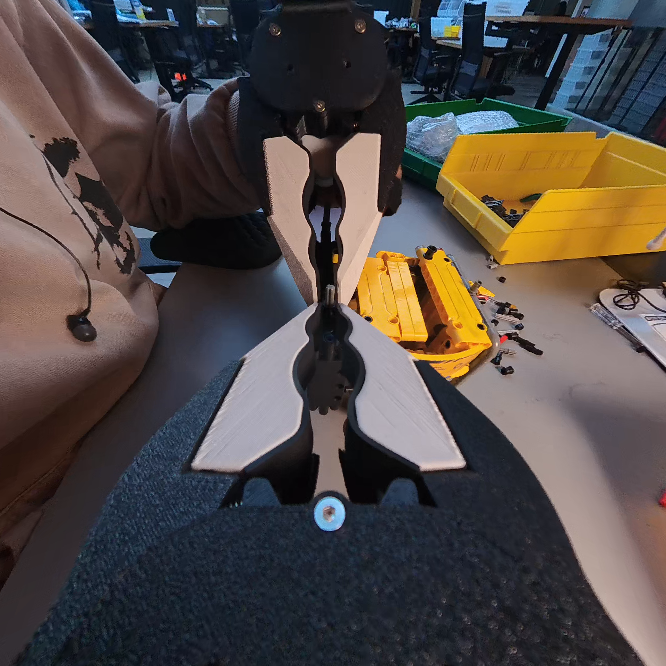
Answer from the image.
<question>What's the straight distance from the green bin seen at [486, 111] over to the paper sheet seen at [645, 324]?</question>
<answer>~22 in</answer>
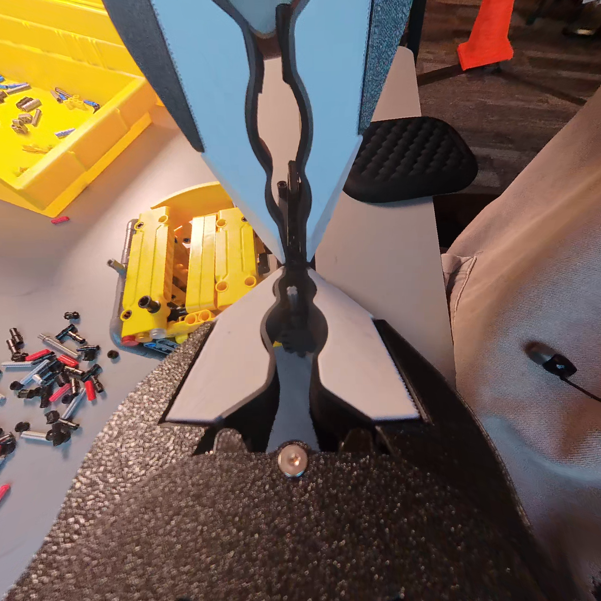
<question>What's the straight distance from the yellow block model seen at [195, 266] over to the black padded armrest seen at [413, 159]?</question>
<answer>~12 in</answer>
